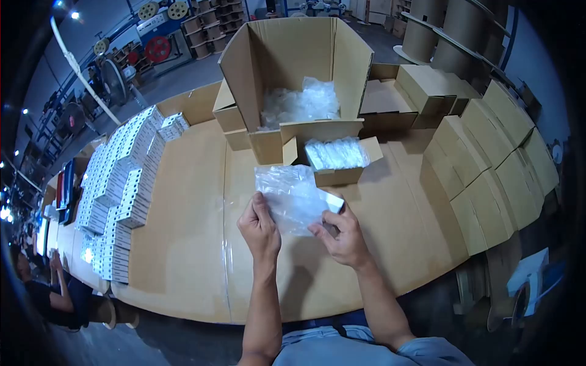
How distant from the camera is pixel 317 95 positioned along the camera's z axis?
668mm

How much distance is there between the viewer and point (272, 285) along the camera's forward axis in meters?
0.310

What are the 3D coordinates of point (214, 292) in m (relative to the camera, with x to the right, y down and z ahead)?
(-0.206, 0.303, 0.431)

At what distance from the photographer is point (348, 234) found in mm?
285

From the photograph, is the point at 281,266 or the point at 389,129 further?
the point at 389,129

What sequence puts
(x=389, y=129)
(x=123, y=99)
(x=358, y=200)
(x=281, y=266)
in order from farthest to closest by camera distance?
(x=123, y=99) → (x=389, y=129) → (x=358, y=200) → (x=281, y=266)

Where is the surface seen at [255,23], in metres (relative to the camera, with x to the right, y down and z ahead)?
(-0.102, -0.493, 0.416)

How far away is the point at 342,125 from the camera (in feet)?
1.525

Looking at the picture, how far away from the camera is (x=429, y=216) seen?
47.1 centimetres

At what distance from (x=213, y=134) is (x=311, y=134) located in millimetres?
423

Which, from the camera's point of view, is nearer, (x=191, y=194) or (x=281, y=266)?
(x=281, y=266)

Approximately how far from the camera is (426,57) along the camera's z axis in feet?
2.844

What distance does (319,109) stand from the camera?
0.583m

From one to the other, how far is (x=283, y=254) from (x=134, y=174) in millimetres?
639

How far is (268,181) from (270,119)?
0.381 meters

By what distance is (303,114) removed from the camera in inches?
23.14

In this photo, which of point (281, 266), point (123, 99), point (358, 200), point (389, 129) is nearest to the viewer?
point (281, 266)

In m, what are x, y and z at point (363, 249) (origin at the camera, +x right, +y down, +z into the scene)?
(0.125, 0.112, 0.285)

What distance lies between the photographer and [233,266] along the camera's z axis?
0.467 metres

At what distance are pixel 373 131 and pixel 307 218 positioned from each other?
0.451 metres

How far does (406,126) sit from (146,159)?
1037mm

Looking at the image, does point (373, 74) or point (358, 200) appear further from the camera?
point (373, 74)

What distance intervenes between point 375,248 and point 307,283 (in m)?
0.204
